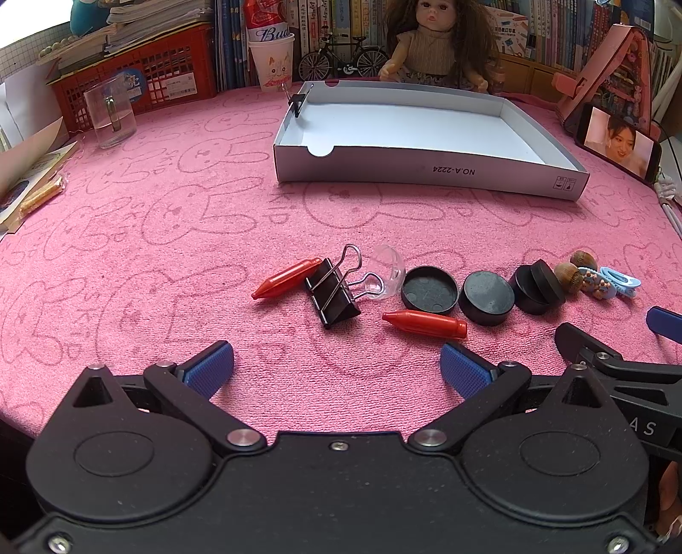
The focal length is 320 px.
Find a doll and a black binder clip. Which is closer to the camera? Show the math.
Doll: at (441, 43), depth ≈ 40.0 cm
Black binder clip: at (335, 304), depth ≈ 16.3 cm
Compare the depths: 16.3 < 40.0
Closer: black binder clip
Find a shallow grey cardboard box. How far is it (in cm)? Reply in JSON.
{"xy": [373, 131], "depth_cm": 33.3}
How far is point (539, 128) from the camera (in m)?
0.311
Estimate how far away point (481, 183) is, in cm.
25.1
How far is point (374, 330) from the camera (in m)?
0.166
